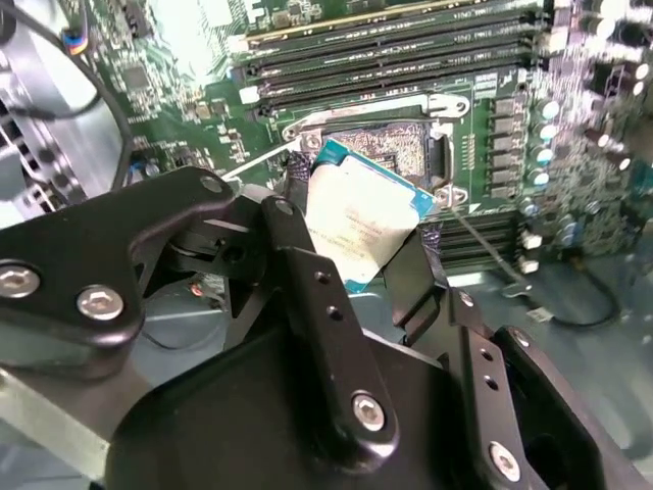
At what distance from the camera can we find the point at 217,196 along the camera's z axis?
100 mm

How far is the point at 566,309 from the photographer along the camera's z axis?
244 mm

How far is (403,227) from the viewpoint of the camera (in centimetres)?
14.9

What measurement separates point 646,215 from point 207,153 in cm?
25.7

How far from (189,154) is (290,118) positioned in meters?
0.064

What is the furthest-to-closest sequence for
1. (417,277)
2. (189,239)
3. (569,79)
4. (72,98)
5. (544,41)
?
(72,98) > (569,79) > (544,41) > (417,277) > (189,239)

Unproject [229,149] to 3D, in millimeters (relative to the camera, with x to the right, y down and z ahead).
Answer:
(-56, -54, 236)

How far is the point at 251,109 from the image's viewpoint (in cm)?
20.4

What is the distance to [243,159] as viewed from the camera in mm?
239

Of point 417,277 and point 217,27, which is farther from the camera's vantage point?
point 217,27

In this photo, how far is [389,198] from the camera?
14.2cm

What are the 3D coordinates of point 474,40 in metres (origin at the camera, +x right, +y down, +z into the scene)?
(0.074, -0.099, 0.197)

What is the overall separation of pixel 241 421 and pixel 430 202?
0.107 meters

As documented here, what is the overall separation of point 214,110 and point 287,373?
18.8cm

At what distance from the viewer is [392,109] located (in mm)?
218

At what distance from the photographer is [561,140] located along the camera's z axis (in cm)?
22.7

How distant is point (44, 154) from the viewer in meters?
0.251

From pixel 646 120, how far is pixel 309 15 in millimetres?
182

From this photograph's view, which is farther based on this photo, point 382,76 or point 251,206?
point 382,76

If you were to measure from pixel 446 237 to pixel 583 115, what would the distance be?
0.333ft

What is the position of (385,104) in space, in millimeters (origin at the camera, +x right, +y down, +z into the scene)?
(32, -74, 217)

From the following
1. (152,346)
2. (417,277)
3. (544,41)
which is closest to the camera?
(417,277)

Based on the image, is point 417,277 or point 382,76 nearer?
point 417,277
